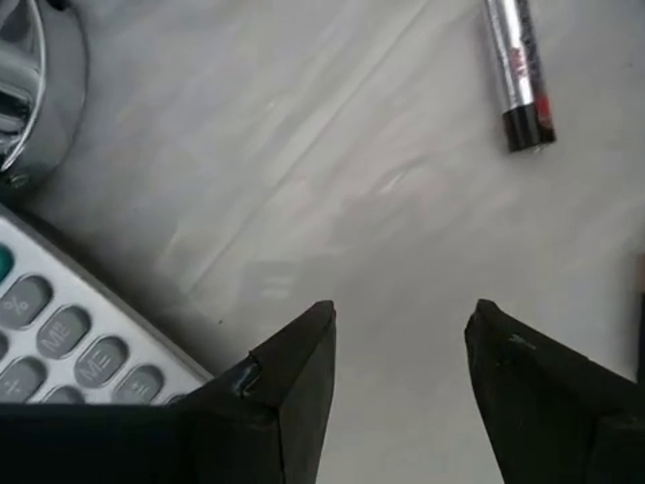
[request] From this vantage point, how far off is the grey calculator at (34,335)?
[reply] Roughly 0.151 metres.
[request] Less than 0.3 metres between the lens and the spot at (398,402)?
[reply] Yes
